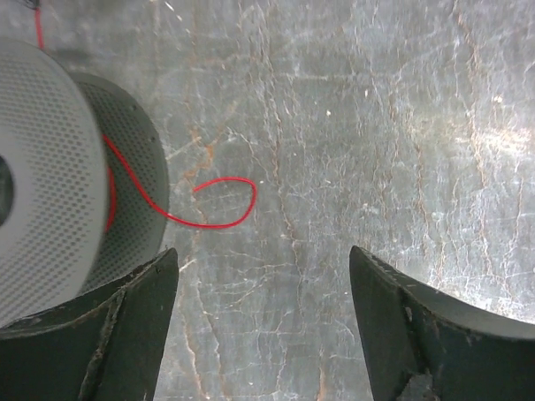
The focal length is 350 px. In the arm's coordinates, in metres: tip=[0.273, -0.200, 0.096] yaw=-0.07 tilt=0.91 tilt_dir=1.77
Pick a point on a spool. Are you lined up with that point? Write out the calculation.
Spool: at (47, 249)
Going straight down, the gripper lands at: (306, 241)
Error right in the image ≈ -0.145 m
Error up in the image ≈ -0.002 m
Image right, in the arm's axes = (cos(yaw), sin(yaw)) = (cos(-0.07), sin(-0.07)) = (0.998, -0.070)
Image up, in the arm's axes = (-sin(yaw), cos(yaw)) = (0.070, 0.998)
Move = error right × image right + error up × image up = -0.145 × (0.998, -0.070) + (-0.002) × (0.070, 0.998) = (-0.145, 0.008) m
Goal = tip + move = (0.273, -0.200) + (-0.145, 0.008) = (0.128, -0.192) m
Length of the move = √((-0.145)² + 0.008²) = 0.145 m
Lined up (within 0.02 m)? 0.145 ≥ 0.02, so no
